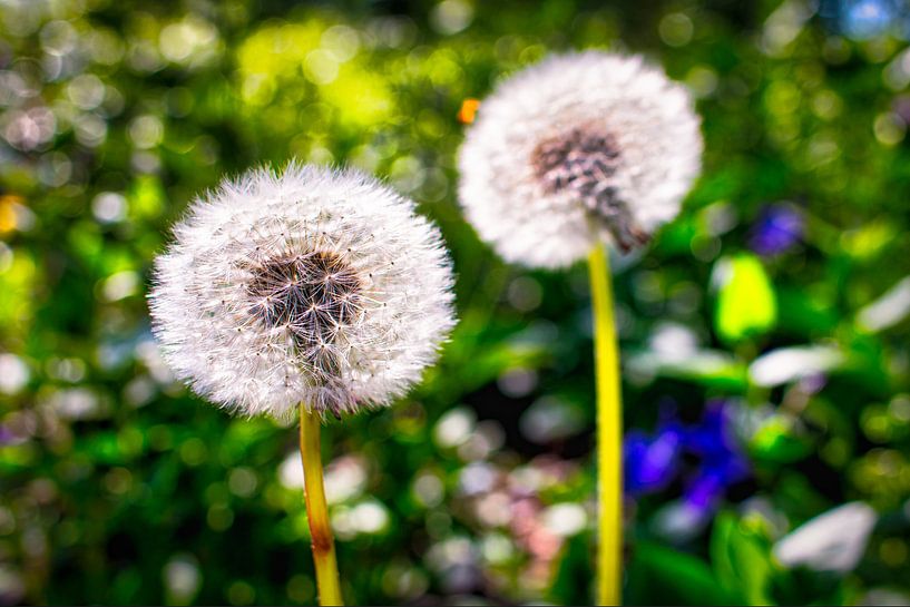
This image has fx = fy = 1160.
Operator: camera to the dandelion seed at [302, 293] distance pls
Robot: Approx. 6.6 inches.
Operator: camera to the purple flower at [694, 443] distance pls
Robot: Approx. 12.3 inches.
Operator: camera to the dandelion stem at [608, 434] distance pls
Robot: Approx. 7.7 inches.
